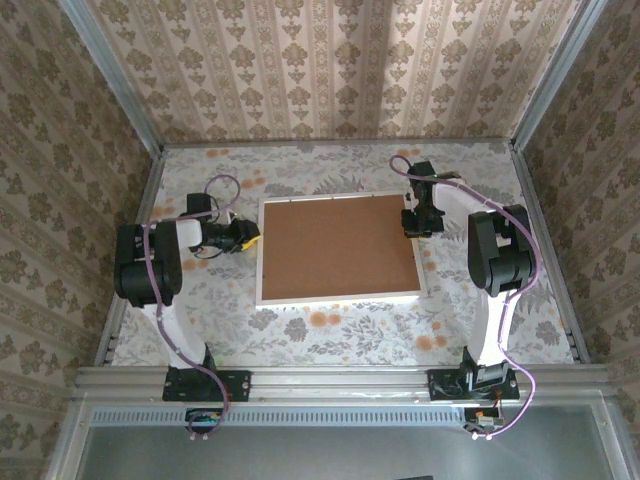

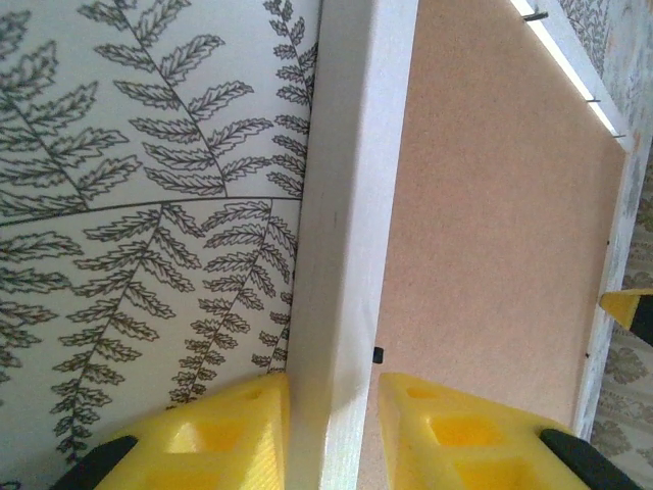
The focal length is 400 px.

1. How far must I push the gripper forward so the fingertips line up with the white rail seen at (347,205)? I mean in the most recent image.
~0.5 inches.
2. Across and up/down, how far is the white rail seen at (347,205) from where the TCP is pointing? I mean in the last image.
Right: 0.1 inches, up: 1.7 inches.
